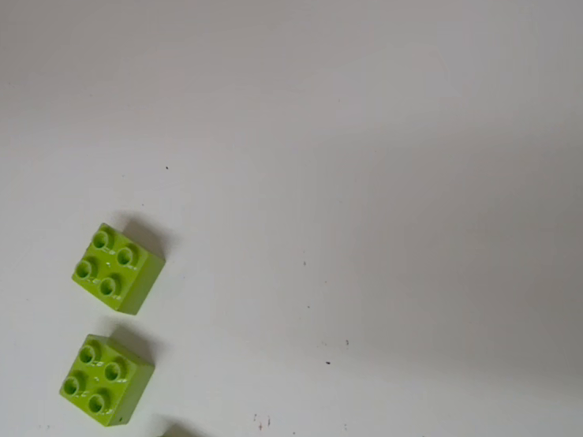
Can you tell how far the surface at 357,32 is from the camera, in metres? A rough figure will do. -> Around 0.29 m
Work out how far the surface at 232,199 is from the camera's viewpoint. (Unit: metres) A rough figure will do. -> Around 0.28 m
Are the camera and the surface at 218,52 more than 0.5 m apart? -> No
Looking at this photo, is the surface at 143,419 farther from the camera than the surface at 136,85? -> No
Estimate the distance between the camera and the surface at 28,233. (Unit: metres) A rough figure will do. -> Around 0.29 m
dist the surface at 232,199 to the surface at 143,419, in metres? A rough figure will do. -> Around 0.11 m
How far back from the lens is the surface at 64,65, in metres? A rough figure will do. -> Around 0.32 m
